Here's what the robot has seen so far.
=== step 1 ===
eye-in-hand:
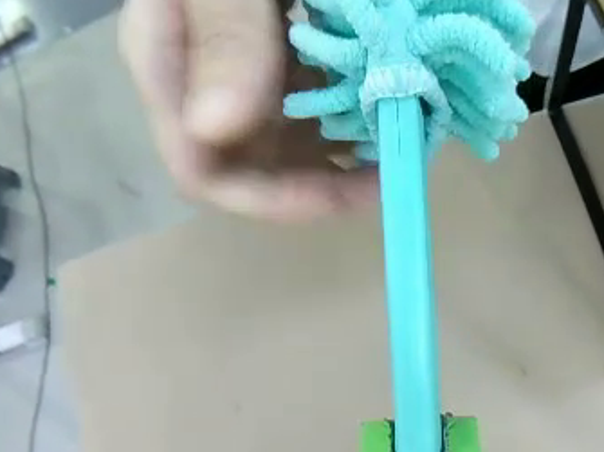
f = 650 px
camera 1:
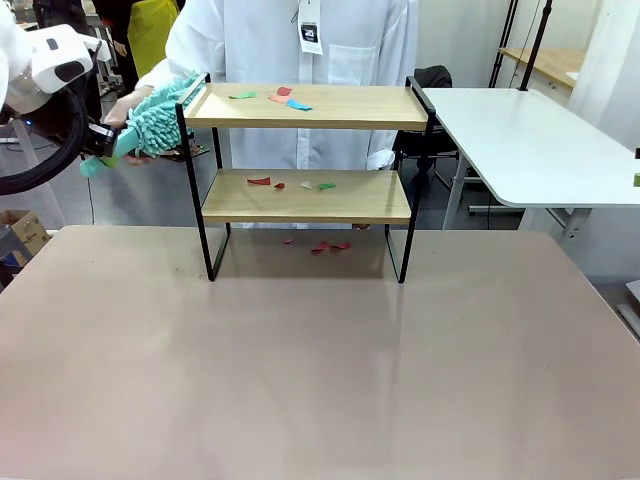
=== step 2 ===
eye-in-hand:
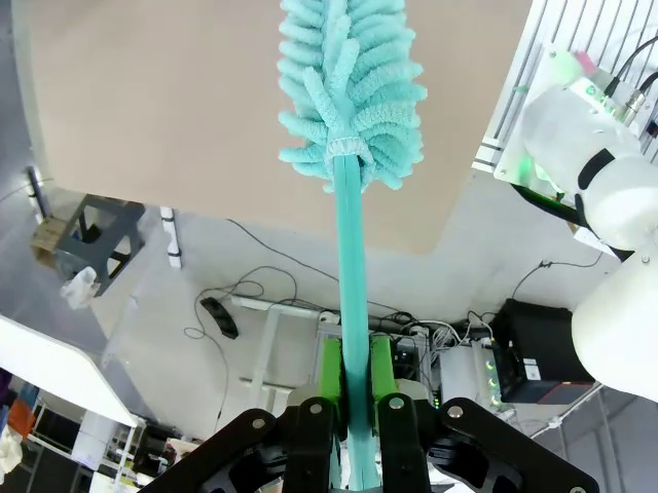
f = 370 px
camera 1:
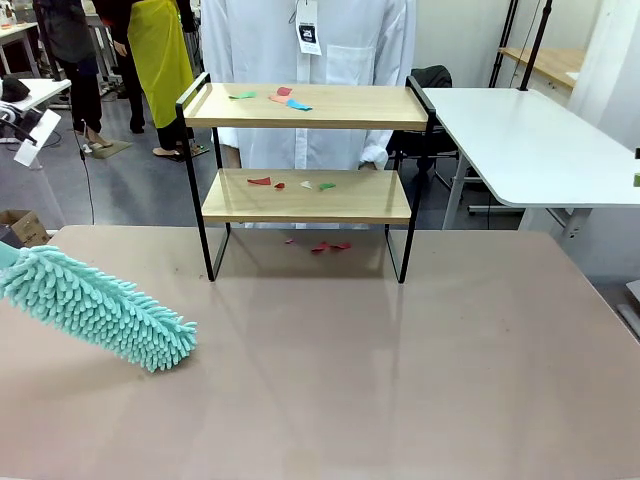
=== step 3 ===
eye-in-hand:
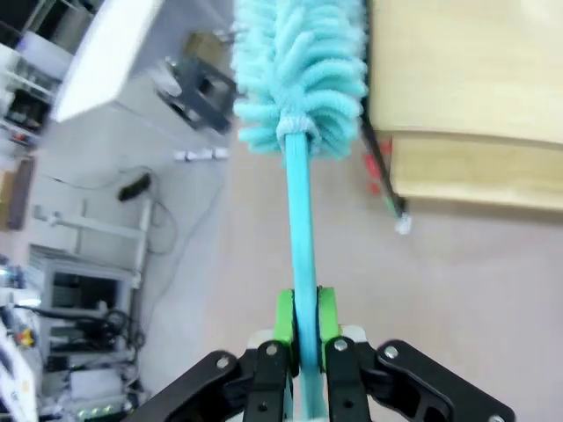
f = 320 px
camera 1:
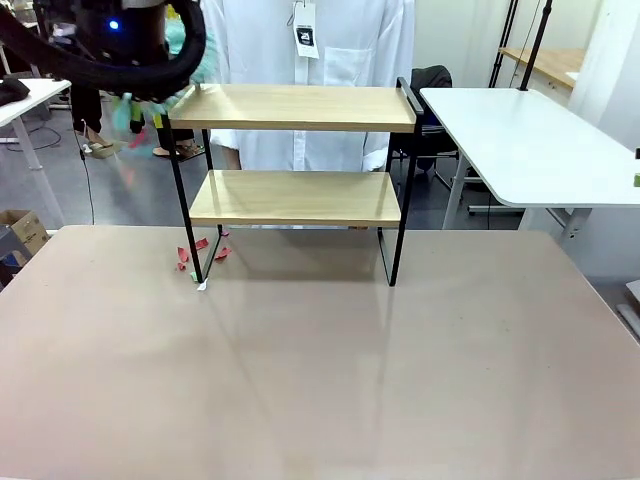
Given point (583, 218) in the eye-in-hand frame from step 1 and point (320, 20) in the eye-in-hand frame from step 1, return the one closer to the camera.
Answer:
Point (320, 20) in the eye-in-hand frame from step 1
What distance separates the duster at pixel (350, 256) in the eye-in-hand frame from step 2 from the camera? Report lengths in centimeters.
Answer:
Approximately 13.2 cm
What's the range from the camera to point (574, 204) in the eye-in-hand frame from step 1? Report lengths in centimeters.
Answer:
Approximately 41.8 cm
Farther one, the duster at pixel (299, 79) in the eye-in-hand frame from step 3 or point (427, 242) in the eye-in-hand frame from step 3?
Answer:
Point (427, 242) in the eye-in-hand frame from step 3
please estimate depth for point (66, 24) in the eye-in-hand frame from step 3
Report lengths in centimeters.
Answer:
Approximately 387.0 cm
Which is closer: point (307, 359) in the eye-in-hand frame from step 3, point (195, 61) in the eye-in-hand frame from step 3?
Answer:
Point (307, 359) in the eye-in-hand frame from step 3
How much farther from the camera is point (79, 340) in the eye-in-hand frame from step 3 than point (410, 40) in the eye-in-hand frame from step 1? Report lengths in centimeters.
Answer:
147.0 cm
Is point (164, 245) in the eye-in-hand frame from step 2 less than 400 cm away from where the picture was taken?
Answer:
Yes
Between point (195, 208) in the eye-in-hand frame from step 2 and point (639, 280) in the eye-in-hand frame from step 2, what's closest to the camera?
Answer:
Point (639, 280) in the eye-in-hand frame from step 2
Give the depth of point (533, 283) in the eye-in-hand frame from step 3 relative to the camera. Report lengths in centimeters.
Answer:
Approximately 41.0 cm
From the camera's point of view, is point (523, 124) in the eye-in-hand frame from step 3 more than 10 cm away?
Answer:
Yes
